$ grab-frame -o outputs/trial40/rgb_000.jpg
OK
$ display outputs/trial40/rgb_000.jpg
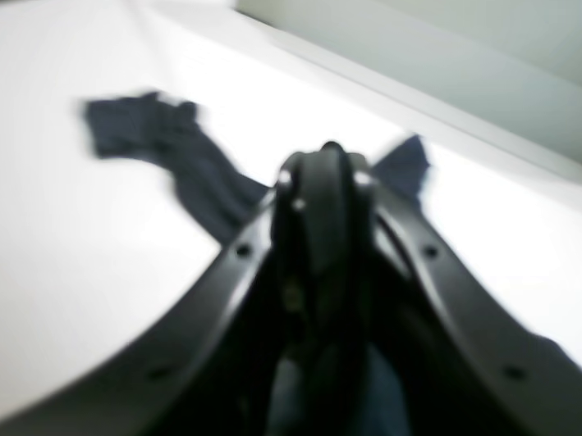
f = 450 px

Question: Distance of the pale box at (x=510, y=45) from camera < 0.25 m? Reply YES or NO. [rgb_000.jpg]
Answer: NO

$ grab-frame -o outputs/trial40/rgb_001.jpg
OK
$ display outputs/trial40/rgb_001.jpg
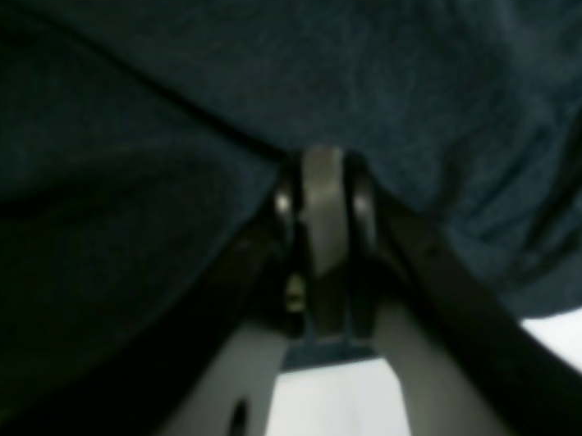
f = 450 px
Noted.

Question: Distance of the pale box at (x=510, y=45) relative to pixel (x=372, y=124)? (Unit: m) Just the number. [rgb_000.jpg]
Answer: 0.236

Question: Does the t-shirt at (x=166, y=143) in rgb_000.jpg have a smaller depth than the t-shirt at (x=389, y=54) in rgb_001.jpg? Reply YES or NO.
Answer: NO

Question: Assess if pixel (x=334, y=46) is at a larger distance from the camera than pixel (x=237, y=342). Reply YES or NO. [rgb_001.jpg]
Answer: YES

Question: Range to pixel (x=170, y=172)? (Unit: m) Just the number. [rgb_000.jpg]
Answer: 0.456

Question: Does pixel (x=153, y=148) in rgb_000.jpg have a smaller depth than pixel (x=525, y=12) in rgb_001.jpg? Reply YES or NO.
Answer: NO

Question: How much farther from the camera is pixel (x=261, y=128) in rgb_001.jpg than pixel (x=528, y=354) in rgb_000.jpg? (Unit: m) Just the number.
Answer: 0.095

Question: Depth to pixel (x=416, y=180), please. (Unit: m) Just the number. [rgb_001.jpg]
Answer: 0.155

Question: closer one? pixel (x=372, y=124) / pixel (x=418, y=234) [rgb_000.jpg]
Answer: pixel (x=418, y=234)

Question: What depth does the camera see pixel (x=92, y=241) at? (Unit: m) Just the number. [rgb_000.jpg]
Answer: 0.380

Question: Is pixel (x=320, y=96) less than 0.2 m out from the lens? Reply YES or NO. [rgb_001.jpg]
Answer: YES

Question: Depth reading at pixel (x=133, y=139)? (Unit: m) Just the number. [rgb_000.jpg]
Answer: 0.476

